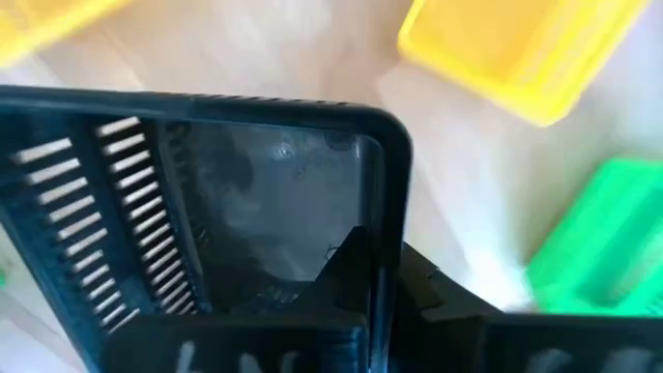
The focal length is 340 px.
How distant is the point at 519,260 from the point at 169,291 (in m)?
0.297

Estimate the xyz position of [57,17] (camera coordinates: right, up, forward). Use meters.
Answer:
(-0.183, 0.112, 0.224)

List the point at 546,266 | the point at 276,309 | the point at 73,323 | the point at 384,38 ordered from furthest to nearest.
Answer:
1. the point at 546,266
2. the point at 384,38
3. the point at 276,309
4. the point at 73,323

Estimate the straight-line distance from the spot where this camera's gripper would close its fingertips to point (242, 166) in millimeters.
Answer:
67

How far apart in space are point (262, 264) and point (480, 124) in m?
0.199

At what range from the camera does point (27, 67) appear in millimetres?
238

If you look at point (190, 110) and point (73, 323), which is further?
point (73, 323)

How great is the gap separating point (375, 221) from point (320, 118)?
26 millimetres

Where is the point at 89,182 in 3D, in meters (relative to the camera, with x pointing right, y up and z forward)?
(-0.095, 0.000, 0.132)

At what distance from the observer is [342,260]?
0.256ft

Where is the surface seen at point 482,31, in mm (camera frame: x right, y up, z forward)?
(109, 108, 238)

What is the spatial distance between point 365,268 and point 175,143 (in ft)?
0.367

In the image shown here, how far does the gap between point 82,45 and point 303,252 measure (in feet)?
0.720

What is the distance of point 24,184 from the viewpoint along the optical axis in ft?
0.365

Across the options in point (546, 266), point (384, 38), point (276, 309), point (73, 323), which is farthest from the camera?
point (546, 266)

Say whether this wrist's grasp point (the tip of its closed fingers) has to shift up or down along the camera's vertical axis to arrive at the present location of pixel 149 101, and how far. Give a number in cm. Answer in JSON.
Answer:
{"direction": "up", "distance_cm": 3.8}

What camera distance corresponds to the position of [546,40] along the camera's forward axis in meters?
0.241

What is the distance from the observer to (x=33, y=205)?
4.48 inches

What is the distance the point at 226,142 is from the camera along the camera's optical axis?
143 millimetres

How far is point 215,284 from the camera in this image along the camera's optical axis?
18.2cm

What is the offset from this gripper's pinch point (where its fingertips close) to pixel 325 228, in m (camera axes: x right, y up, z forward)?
(-0.012, -0.002, 0.042)

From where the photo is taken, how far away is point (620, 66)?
0.250m

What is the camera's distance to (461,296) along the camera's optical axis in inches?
2.44

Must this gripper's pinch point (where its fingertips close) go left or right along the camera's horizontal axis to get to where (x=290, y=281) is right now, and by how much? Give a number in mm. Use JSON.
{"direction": "left", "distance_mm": 30}

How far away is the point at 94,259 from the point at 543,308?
0.349 m

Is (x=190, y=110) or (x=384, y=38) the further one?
(x=384, y=38)
